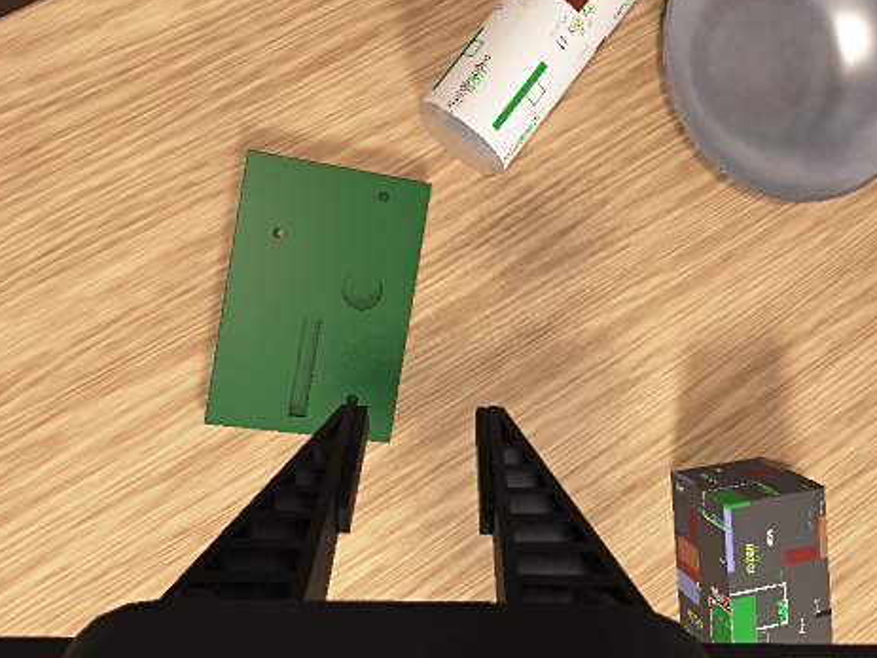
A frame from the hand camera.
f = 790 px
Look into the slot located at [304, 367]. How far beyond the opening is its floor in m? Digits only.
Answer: 0.004
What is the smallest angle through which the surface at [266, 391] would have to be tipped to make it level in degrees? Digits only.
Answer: 0
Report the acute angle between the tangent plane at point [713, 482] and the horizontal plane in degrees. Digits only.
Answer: 90
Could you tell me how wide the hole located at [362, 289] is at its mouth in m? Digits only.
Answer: 0.021
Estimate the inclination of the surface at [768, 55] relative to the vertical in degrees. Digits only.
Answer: 90
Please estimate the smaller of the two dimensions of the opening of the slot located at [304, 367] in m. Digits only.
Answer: 0.009
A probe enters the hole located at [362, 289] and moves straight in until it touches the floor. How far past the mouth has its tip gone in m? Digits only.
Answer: 0.004
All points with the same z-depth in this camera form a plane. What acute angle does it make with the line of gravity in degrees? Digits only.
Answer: 76
